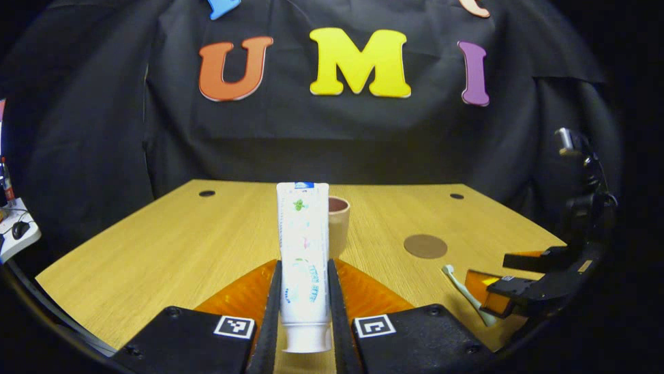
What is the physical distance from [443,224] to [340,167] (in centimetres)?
38.6

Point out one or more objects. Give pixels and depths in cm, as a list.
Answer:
- light wooden desk (159, 250): 27.1 cm
- white toothpaste tube (303, 264): 11.5 cm

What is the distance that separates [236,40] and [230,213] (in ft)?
2.162

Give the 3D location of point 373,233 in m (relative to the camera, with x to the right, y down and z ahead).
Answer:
(0.081, 0.102, 0.404)

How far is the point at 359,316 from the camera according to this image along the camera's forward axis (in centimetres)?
7.8

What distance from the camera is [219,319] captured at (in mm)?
61

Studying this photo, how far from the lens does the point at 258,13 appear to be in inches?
20.22

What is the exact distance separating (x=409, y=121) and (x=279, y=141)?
16.87 inches

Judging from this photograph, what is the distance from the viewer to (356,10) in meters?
0.516

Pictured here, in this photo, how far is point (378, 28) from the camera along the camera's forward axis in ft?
1.780

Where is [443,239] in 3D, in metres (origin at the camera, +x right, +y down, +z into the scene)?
(0.219, 0.119, 0.376)

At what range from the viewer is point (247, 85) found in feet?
1.965

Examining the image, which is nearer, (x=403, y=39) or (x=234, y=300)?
(x=234, y=300)

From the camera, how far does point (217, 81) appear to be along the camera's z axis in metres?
0.580

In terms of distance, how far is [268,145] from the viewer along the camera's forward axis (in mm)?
663

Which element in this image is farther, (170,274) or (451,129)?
(451,129)

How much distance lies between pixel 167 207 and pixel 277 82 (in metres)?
0.531

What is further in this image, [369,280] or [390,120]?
[390,120]
